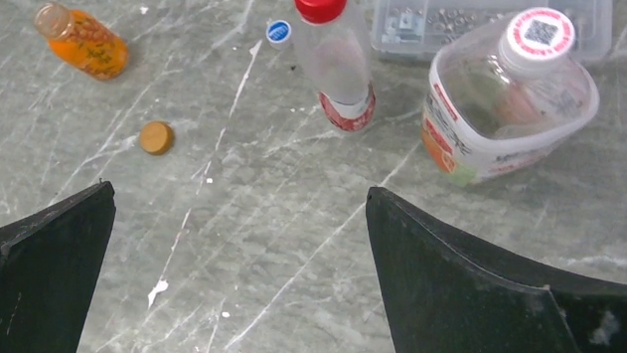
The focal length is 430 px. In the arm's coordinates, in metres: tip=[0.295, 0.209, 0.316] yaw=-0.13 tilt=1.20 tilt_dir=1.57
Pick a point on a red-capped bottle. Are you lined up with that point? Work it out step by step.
Red-capped bottle: at (329, 30)
Going straight down, the gripper lands at: (349, 247)
Offset right in the image: about 0.022 m (as if seen from straight overhead; perspective puts the point's pixel left of the landing spot)
Offset up in the image: about 0.121 m
Image right, in the arm's axes = (cos(yaw), sin(yaw)) = (cos(-0.13), sin(-0.13)) = (0.992, -0.130)
Image up, in the arm's axes = (-sin(yaw), cos(yaw)) = (0.130, 0.992)
Move = offset right * image right + offset up * image up = 0.022 * (0.992, -0.130) + 0.121 * (0.130, 0.992) = (0.038, 0.117) m
New position = tip + move = (0.295, 0.209) + (0.038, 0.117) = (0.333, 0.326) m
Distance to move = sqrt(0.038^2 + 0.117^2) = 0.123 m
Lined up (within 0.02 m)? 0.123 >= 0.02, so no
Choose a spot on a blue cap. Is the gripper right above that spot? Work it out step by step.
Blue cap: at (279, 27)
Going straight down, the gripper lands at: (349, 247)
Offset right in the image: about -0.059 m
Offset up in the image: about 0.246 m
Image right, in the arm's axes = (cos(yaw), sin(yaw)) = (cos(-0.13), sin(-0.13)) = (0.992, -0.130)
Image up, in the arm's axes = (-sin(yaw), cos(yaw)) = (0.130, 0.992)
Move = offset right * image right + offset up * image up = -0.059 * (0.992, -0.130) + 0.246 * (0.130, 0.992) = (-0.027, 0.252) m
New position = tip + move = (0.295, 0.209) + (-0.027, 0.252) = (0.268, 0.461) m
Distance to move = sqrt((-0.027)^2 + 0.252^2) = 0.253 m
Lined up (within 0.02 m)? 0.253 >= 0.02, so no
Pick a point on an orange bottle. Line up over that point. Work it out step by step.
Orange bottle: at (86, 45)
Going straight down, the gripper lands at: (349, 247)
Offset right in the image: about -0.276 m
Offset up in the image: about 0.230 m
Image right, in the arm's axes = (cos(yaw), sin(yaw)) = (cos(-0.13), sin(-0.13)) = (0.992, -0.130)
Image up, in the arm's axes = (-sin(yaw), cos(yaw)) = (0.130, 0.992)
Move = offset right * image right + offset up * image up = -0.276 * (0.992, -0.130) + 0.230 * (0.130, 0.992) = (-0.244, 0.264) m
New position = tip + move = (0.295, 0.209) + (-0.244, 0.264) = (0.051, 0.473) m
Distance to move = sqrt((-0.244)^2 + 0.264^2) = 0.359 m
Lined up before the move (within 0.02 m)? 0.359 >= 0.02, so no
